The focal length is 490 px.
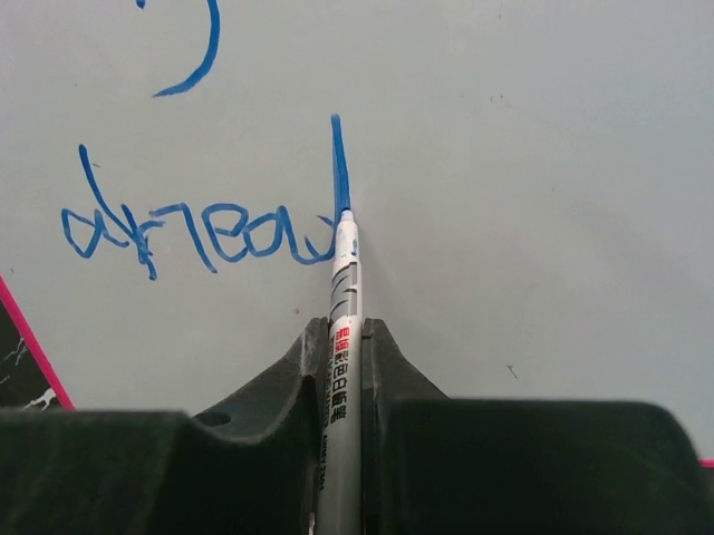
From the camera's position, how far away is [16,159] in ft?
0.642

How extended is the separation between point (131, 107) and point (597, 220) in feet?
0.585

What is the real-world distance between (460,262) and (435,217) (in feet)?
0.075

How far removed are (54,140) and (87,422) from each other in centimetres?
19.3

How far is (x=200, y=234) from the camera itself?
0.204m

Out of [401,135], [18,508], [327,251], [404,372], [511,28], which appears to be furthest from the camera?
[327,251]

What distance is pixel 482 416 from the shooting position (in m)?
0.033

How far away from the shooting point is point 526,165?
0.173 m

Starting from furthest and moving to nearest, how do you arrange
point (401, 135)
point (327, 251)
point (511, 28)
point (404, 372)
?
point (327, 251)
point (401, 135)
point (511, 28)
point (404, 372)

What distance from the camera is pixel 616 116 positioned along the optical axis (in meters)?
0.160

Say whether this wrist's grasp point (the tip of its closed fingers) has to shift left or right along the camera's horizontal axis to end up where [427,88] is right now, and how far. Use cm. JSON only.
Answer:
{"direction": "right", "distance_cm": 2.7}

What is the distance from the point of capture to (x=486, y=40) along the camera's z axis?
0.152 meters

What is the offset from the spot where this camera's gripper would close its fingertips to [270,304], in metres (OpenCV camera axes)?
(-0.036, -0.002, 0.069)

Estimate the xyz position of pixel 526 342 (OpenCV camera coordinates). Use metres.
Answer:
(0.076, 0.034, 0.213)

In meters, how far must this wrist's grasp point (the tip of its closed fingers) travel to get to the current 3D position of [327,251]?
0.059

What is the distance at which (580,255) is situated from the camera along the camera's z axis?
0.620 ft

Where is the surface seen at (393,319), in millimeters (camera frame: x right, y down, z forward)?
(16, 23, 215)

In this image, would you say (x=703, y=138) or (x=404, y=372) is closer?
(x=404, y=372)

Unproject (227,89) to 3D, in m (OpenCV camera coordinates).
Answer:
(-0.045, -0.062, 0.170)

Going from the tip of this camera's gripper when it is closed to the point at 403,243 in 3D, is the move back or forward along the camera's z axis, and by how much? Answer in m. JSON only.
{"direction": "forward", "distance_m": 0.045}

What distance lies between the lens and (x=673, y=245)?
18.2 cm

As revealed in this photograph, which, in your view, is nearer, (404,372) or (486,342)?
(404,372)

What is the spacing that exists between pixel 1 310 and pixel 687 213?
433 mm

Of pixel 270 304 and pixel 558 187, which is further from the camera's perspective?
pixel 270 304

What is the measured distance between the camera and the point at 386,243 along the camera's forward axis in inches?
7.70

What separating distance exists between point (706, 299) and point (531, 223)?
0.082 m
